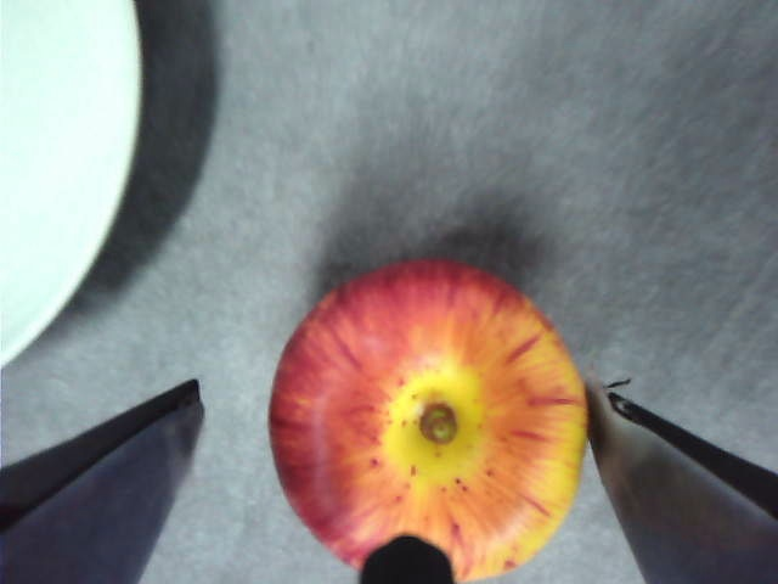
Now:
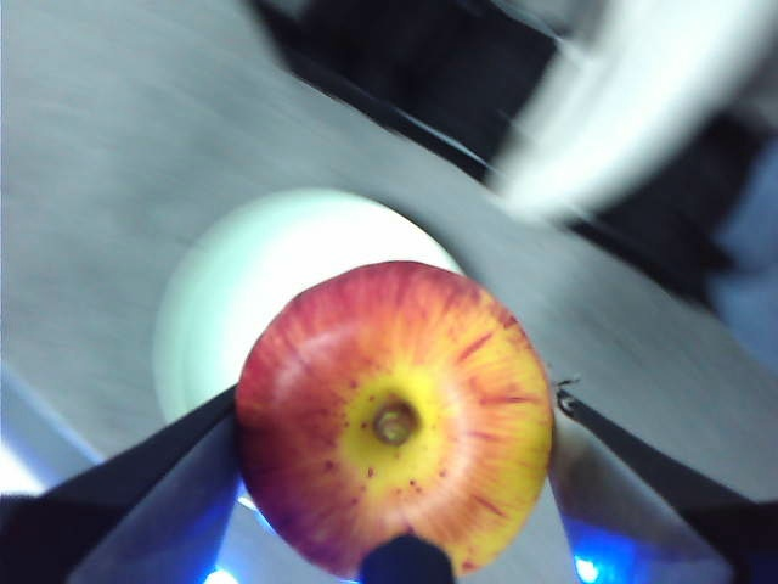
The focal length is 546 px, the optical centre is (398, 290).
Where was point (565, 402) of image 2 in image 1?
on the gripper
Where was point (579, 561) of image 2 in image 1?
moved
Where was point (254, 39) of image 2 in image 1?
out of view
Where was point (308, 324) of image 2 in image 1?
moved
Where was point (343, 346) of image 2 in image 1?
moved
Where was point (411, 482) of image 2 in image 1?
moved
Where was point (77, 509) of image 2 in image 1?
on the gripper
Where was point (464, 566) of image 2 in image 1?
moved
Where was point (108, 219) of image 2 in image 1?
out of view
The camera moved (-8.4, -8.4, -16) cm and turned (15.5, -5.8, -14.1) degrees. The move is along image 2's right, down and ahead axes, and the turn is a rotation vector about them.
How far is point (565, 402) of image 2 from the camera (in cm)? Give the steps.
Match in image 1: it moves with the camera, so can't triangulate
Depth by eye ≈ 13.0 cm
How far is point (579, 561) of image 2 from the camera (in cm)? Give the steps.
Match in image 1: it moved, so can't triangulate
Depth by eye ≈ 11.6 cm
